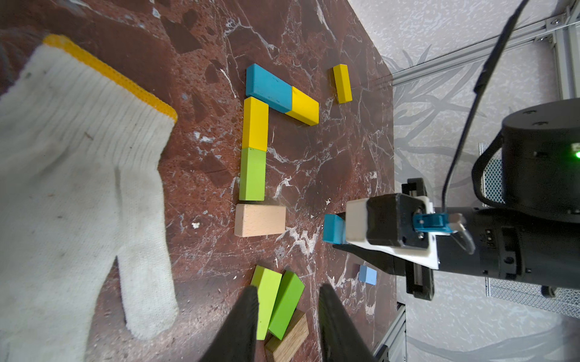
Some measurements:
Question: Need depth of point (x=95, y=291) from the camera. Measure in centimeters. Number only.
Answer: 12.2

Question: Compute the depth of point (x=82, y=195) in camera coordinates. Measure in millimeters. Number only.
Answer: 117

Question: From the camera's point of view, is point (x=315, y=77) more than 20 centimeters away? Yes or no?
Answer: yes

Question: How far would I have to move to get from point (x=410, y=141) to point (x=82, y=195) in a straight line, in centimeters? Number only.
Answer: 80.6

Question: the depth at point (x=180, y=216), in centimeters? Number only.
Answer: 16.4

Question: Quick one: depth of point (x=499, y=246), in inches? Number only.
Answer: 6.1

